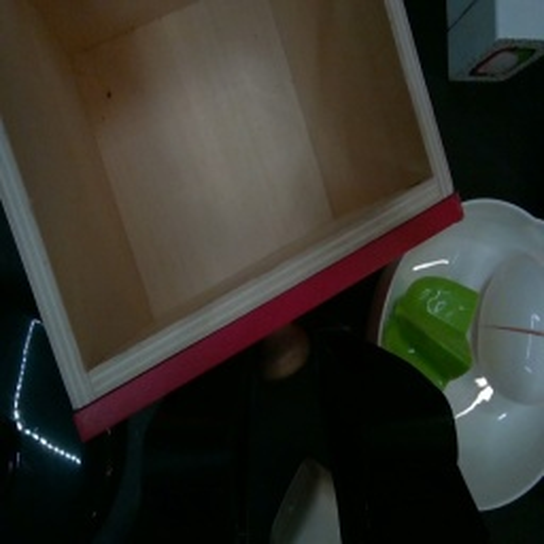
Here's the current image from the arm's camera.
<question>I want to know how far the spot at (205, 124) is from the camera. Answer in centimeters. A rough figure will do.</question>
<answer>Roughly 17 cm</answer>
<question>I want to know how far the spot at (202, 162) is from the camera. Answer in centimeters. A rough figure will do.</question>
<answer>Roughly 17 cm</answer>
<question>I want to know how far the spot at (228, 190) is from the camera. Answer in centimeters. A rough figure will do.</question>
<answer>Roughly 17 cm</answer>
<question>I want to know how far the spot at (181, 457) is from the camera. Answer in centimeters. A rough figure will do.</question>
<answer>Roughly 7 cm</answer>
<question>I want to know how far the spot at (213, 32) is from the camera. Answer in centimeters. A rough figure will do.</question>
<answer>Roughly 17 cm</answer>
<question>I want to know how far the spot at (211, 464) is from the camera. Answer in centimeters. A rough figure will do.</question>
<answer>Roughly 7 cm</answer>
